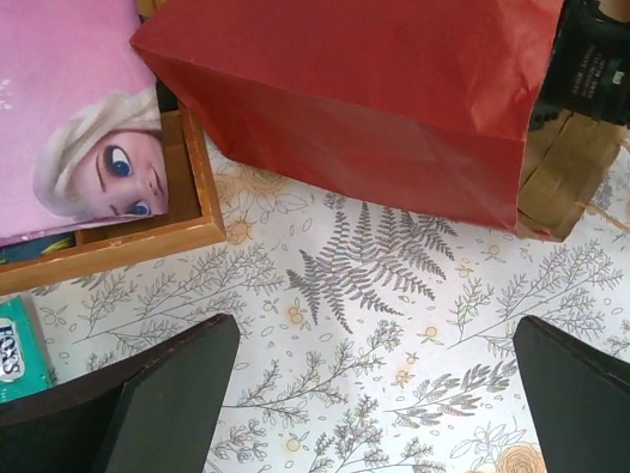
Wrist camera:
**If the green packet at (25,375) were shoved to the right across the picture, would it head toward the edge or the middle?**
the middle

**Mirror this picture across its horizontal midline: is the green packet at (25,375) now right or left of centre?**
left

